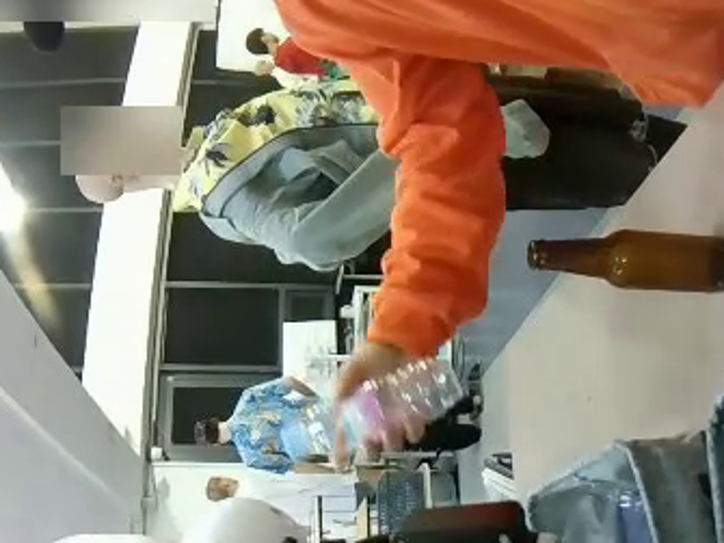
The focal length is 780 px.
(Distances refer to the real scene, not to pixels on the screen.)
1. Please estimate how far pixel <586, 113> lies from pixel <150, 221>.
around 5.45 metres
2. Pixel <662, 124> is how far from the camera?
around 1.61 metres
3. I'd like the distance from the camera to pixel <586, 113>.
around 1.51 metres
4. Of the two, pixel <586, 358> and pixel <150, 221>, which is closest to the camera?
pixel <586, 358>
